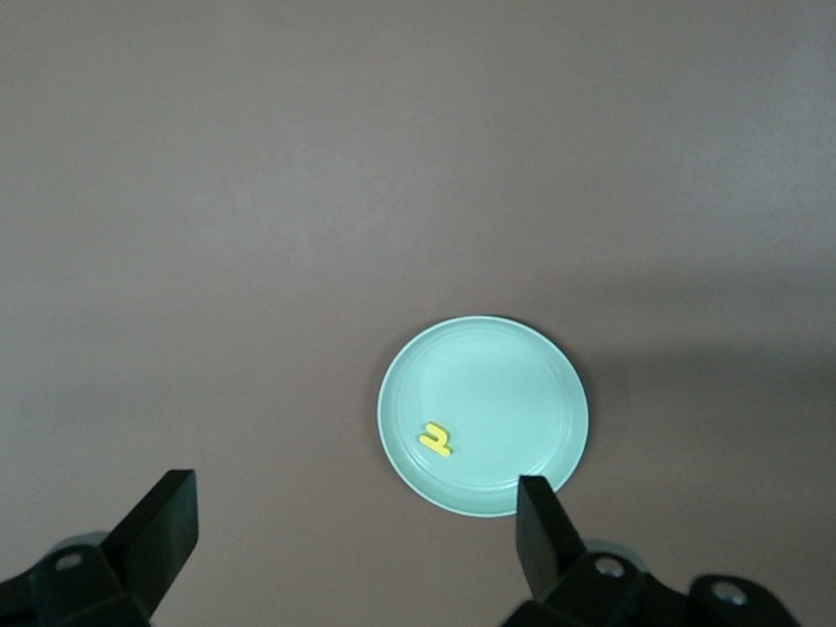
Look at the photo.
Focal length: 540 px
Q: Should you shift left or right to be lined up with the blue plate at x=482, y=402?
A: Right, judging by the image.
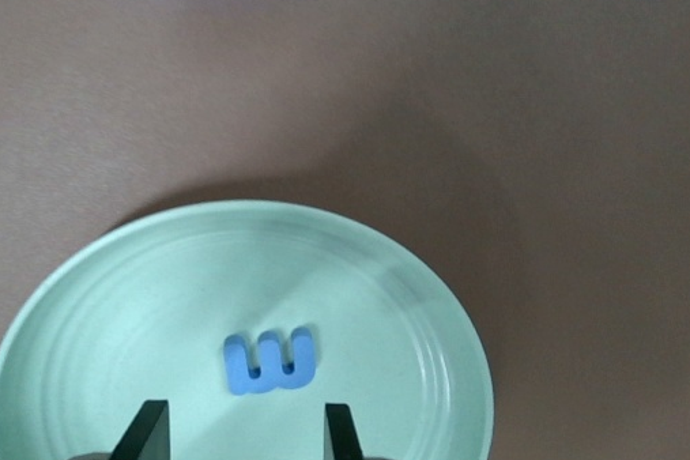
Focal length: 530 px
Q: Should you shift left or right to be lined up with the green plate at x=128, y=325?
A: Left, judging by the image.
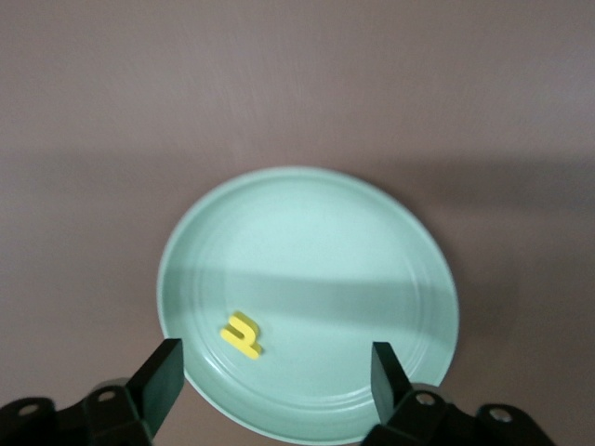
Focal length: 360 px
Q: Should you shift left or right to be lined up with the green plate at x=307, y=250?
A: Right, judging by the image.
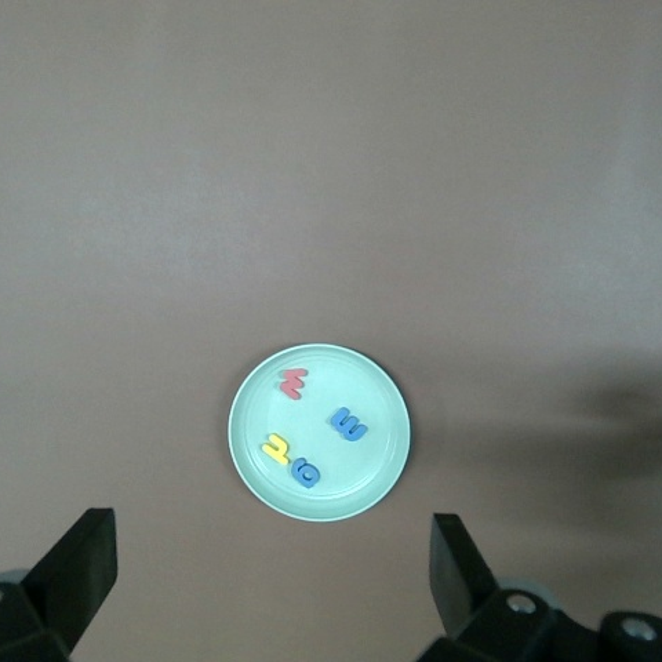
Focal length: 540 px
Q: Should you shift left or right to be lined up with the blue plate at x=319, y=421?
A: Right, judging by the image.
